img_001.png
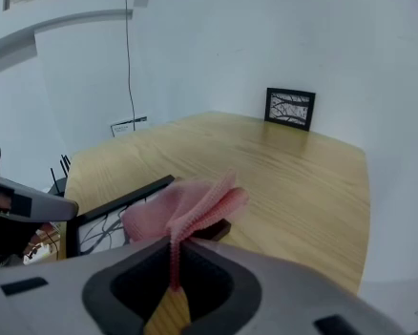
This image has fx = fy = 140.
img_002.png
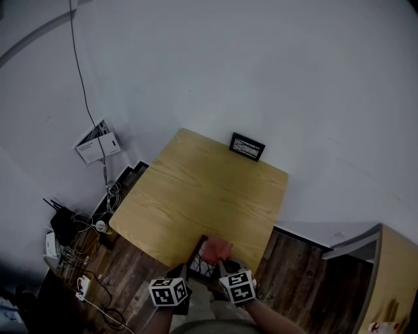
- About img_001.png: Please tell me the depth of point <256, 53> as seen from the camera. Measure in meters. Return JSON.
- {"answer_m": 0.403}
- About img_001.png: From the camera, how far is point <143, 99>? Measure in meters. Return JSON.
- {"answer_m": 0.922}
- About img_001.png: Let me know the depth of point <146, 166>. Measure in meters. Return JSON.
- {"answer_m": 0.242}
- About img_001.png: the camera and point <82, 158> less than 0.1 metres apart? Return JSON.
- {"answer": false}
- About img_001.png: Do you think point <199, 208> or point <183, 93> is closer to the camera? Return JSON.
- {"answer": "point <199, 208>"}
